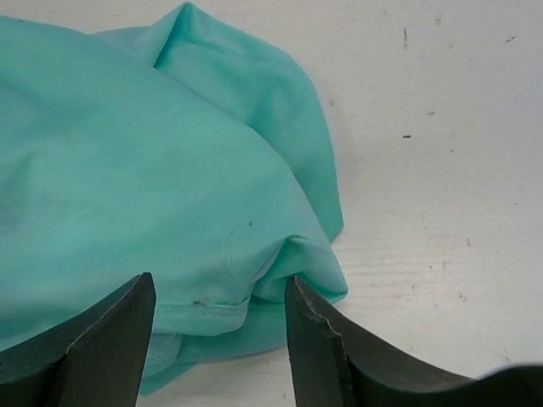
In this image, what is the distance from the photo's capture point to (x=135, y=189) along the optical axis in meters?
0.234

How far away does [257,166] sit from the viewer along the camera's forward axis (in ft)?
0.767

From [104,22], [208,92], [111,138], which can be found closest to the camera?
[111,138]

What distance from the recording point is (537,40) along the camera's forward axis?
0.302m

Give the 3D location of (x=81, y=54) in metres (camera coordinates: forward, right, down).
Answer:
(0.277, -0.118, -0.092)

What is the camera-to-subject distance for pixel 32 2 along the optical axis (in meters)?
0.347

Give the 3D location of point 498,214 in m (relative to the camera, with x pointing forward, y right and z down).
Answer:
(0.270, 0.131, 0.007)

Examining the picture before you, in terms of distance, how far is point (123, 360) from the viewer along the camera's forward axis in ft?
0.349

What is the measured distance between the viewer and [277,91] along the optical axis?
0.288 m

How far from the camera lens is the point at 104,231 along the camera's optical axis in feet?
0.748

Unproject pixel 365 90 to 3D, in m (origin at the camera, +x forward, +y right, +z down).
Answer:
(0.301, 0.060, -0.072)

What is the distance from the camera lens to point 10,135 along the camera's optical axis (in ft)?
0.858

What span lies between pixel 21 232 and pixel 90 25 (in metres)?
0.178

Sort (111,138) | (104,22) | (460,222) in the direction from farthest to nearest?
(104,22), (460,222), (111,138)

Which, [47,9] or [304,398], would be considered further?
[47,9]

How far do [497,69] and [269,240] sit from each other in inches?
7.55

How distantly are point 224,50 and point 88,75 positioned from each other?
0.090 meters

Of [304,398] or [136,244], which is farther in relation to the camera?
[136,244]

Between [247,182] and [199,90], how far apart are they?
93 mm

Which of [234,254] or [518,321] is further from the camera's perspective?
[518,321]

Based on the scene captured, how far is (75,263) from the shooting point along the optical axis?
8.90 inches

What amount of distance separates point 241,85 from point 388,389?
263 millimetres

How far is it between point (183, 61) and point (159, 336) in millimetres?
178
